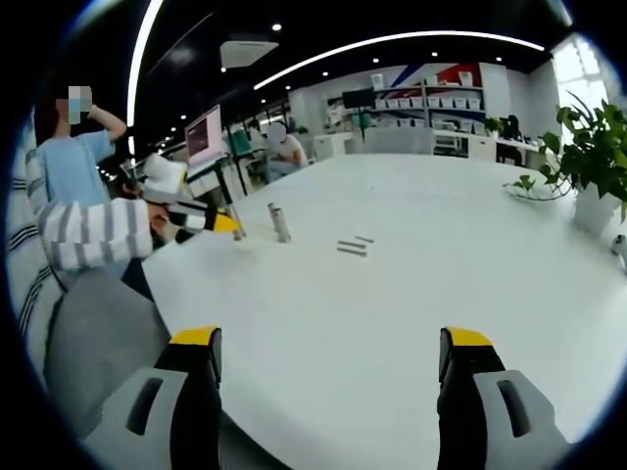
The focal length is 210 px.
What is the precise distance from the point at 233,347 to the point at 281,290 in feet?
0.346

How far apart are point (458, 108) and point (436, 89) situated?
676 mm

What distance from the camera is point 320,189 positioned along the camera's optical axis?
64.6cm

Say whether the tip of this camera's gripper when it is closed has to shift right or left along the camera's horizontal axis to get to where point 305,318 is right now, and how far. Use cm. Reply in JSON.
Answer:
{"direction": "left", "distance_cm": 2.7}

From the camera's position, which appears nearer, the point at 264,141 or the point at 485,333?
the point at 485,333

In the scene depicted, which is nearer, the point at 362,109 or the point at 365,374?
the point at 365,374

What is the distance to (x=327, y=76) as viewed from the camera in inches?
176.40

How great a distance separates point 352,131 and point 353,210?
4.126 meters

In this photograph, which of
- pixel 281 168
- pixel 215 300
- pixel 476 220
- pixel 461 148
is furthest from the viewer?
pixel 461 148

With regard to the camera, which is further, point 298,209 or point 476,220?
point 298,209

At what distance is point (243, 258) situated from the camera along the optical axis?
0.369 m

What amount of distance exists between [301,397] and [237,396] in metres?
0.066

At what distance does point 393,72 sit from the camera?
12.602 ft

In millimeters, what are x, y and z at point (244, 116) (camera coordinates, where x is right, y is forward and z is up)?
(-803, 1707, 1229)

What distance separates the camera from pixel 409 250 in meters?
0.304

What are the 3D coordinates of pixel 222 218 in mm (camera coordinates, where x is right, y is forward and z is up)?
(-170, 318, 33)

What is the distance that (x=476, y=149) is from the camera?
2.003 m

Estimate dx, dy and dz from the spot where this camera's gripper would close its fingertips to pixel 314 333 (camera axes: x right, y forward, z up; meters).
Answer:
(-0.014, 0.084, -0.042)

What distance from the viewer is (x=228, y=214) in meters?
0.342

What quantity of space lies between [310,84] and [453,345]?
634.6cm

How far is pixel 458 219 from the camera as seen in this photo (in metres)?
0.348

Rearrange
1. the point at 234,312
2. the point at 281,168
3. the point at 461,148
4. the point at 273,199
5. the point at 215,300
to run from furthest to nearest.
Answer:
the point at 461,148
the point at 281,168
the point at 273,199
the point at 215,300
the point at 234,312

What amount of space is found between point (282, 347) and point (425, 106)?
5.480 metres

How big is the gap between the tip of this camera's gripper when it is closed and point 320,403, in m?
0.083

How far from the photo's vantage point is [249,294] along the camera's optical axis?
0.926 ft

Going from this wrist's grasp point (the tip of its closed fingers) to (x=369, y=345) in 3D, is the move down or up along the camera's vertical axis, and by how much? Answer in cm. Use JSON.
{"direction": "down", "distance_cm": 4.5}

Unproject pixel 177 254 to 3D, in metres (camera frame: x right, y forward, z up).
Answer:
(-0.387, 0.448, -0.041)
